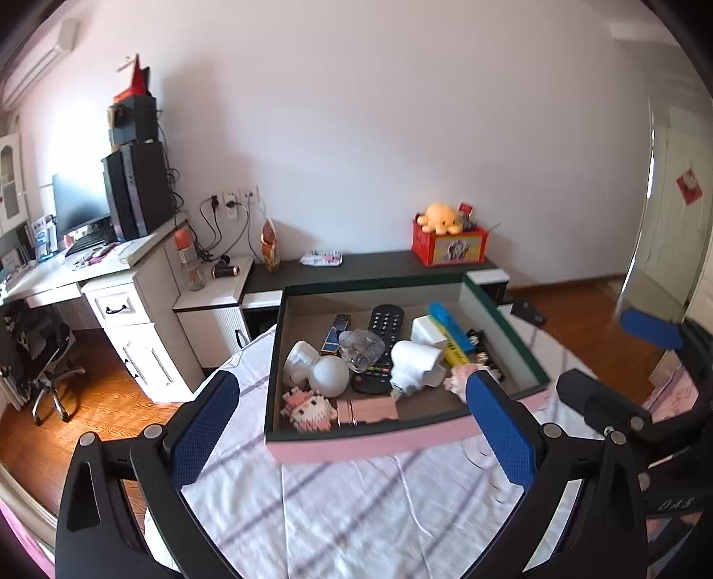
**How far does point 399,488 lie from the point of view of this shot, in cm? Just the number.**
19.6

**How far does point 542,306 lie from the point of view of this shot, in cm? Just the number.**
159.0

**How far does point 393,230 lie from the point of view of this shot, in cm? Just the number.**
134.5

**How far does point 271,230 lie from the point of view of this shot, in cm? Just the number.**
118.6

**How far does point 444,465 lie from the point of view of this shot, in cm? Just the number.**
21.2

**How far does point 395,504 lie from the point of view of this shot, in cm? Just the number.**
18.3

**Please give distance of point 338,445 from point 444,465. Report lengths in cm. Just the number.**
10.5

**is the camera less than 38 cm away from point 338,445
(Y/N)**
Y

